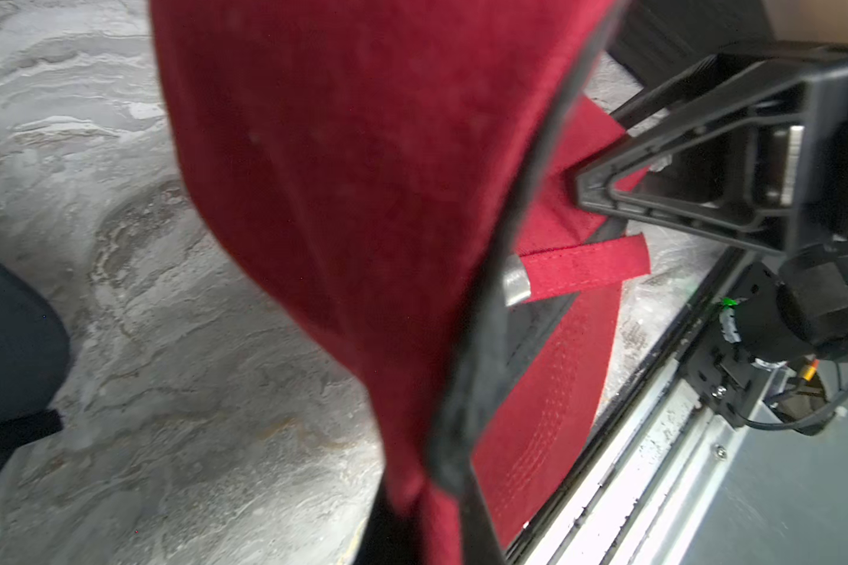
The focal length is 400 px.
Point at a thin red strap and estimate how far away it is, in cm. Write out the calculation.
Location: (580, 268)
Opposite edges: (581, 245), (589, 288)
Size in the image = sqrt((589 - 581)^2 + (288 - 245)^2) = 44 px
Physical size: about 1.6 cm
Distance = focal length * physical size / size in the image = 400 * 1.6 / 44 = 14.5 cm
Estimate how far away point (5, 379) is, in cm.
24.0
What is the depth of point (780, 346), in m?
0.379
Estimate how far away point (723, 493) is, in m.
0.350
